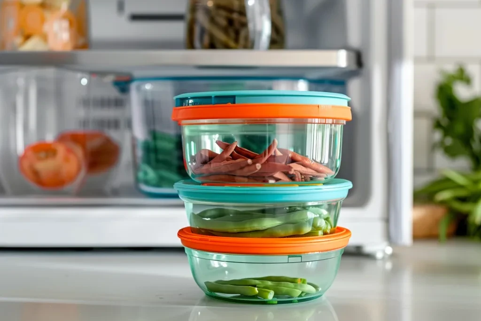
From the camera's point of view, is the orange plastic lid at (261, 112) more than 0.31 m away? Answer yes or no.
yes

